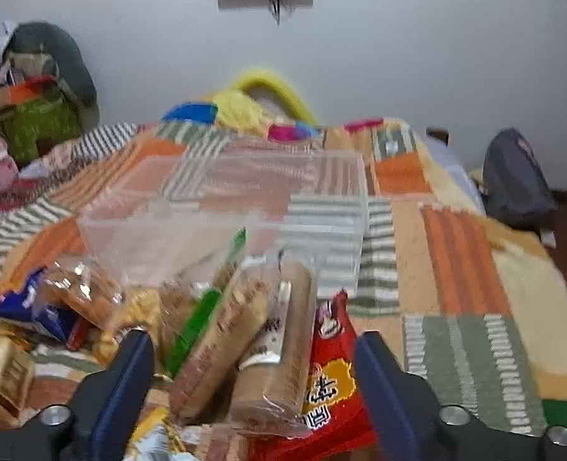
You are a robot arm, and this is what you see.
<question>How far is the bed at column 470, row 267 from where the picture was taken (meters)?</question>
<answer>0.335 m, roughly.</answer>
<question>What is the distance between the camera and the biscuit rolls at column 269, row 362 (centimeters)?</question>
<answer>Depth: 19.1 cm.</answer>
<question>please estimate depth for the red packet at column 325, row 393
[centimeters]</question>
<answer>The depth is 19.7 cm.</answer>
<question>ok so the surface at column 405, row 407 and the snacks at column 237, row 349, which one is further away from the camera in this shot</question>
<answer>Farther: the snacks at column 237, row 349</answer>
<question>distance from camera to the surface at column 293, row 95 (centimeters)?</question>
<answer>Roughly 166.7 cm from the viewpoint.</answer>
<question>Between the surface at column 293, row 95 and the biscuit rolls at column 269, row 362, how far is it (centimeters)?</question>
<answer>Somewhere around 162.2 cm.</answer>
